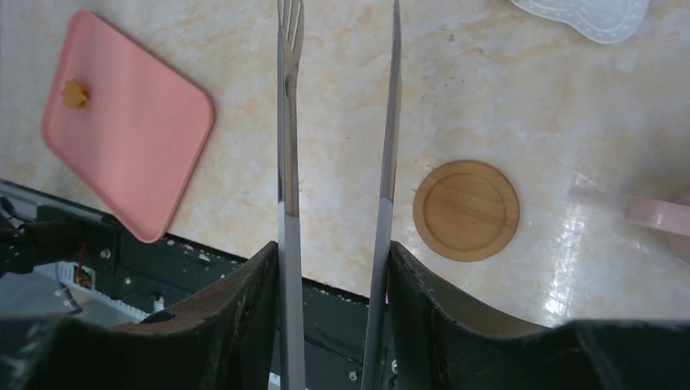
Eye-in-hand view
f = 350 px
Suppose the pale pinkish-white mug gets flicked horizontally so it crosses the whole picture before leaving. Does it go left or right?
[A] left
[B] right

[A]

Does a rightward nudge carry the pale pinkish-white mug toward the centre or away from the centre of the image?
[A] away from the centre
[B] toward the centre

[A]

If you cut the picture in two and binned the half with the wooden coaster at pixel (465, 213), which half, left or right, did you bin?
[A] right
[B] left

[A]

